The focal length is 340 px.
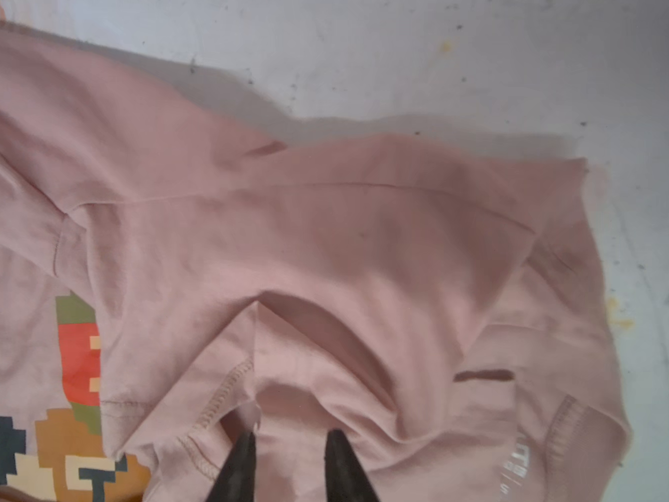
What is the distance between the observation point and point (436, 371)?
159 millimetres

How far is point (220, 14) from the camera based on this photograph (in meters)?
0.141

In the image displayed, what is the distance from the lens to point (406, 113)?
0.514 feet

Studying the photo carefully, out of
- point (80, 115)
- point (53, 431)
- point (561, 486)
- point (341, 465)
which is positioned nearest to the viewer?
point (341, 465)

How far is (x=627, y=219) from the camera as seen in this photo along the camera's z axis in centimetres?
17.6

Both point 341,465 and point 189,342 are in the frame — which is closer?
point 341,465

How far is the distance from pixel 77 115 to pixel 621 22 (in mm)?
240

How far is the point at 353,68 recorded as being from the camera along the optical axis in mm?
151

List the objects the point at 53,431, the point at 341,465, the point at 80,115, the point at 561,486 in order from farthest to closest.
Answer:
the point at 561,486 → the point at 53,431 → the point at 80,115 → the point at 341,465

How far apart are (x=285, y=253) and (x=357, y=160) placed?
52 millimetres

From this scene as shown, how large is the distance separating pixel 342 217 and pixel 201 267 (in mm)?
71

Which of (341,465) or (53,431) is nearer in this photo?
(341,465)

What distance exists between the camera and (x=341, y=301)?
0.507 ft

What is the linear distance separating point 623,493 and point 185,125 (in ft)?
0.951

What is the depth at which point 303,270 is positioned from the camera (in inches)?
6.15

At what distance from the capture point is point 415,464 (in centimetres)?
18.7

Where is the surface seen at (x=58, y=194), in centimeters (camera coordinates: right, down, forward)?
(-13.1, -2.5, 14.3)

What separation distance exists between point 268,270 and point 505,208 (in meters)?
0.109

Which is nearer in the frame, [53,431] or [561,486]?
[53,431]

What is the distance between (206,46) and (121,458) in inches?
7.94

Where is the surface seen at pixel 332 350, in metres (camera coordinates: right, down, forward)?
(-0.002, 0.043, 0.155)

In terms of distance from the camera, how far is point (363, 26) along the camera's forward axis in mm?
149

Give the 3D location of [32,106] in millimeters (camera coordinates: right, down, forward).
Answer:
(-138, -62, 136)
